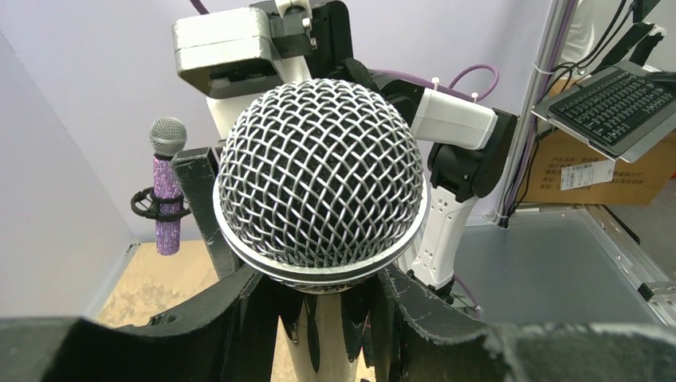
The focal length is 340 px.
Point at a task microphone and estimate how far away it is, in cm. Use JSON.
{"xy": [320, 191], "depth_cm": 6.4}
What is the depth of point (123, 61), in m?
0.698
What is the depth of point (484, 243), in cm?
87.6
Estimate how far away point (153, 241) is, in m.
0.984
